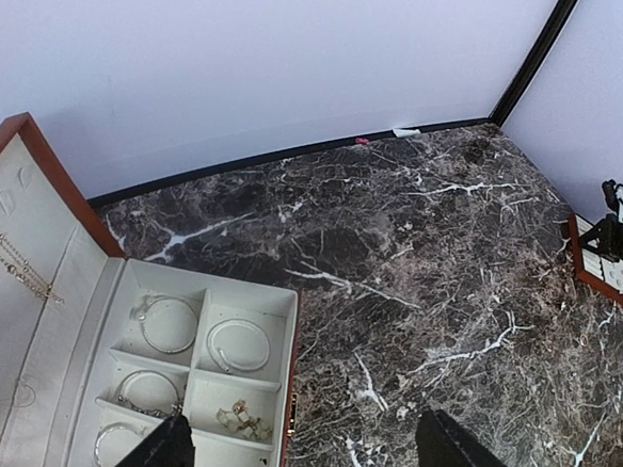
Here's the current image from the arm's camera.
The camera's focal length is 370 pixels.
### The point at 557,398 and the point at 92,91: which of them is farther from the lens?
the point at 557,398

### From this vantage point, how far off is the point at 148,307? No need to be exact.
343 mm

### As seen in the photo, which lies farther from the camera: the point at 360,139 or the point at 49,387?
the point at 360,139

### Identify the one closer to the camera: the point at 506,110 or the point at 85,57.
the point at 85,57

